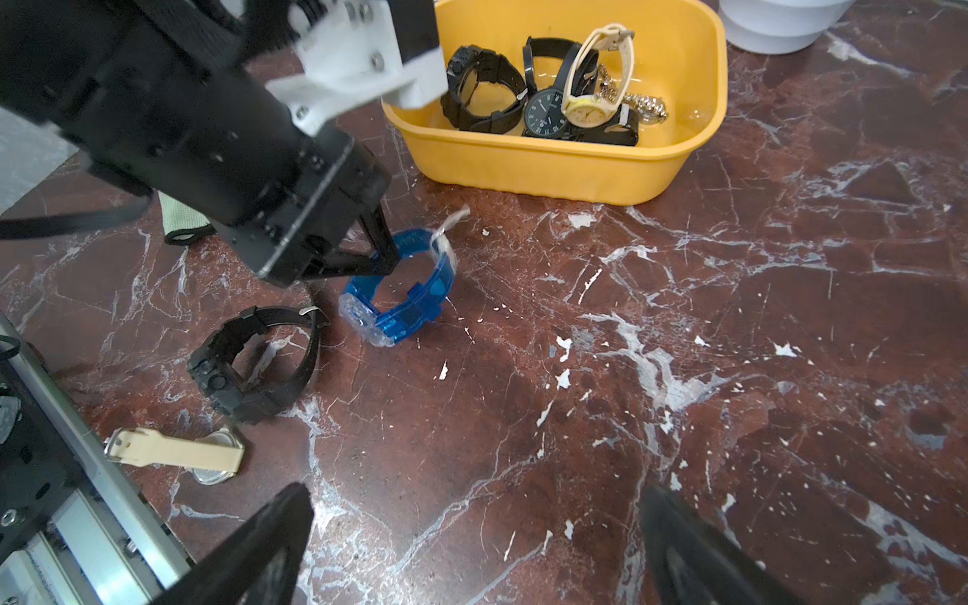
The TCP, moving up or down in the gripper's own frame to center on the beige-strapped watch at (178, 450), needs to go 8.8 cm down.
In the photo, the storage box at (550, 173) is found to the right of the gripper.
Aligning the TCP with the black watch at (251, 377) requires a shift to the left.
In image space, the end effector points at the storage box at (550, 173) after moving up.
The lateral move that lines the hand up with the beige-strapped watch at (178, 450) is 19.1 cm left.
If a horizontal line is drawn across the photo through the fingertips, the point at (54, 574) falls below it.
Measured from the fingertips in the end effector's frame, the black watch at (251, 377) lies 17.2 cm left, 7.6 cm down and 14.8 cm forward.
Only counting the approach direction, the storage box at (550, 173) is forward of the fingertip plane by 20.4 cm.
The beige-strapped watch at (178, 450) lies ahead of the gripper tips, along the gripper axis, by 9.3 cm.
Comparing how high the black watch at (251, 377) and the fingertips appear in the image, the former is higher.
